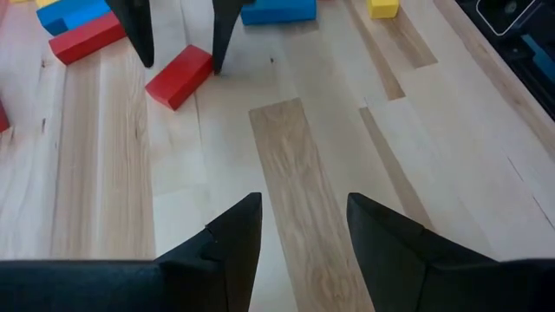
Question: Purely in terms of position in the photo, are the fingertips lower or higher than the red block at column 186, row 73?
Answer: Lower.

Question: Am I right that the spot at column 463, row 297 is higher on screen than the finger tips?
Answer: No.

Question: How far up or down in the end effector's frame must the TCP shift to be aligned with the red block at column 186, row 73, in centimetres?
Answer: 4.2 centimetres up.

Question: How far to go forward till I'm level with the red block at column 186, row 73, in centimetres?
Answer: 15.8 centimetres.

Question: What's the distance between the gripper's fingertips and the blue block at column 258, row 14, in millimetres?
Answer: 233 millimetres.

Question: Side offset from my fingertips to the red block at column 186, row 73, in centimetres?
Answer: 9.3 centimetres left.

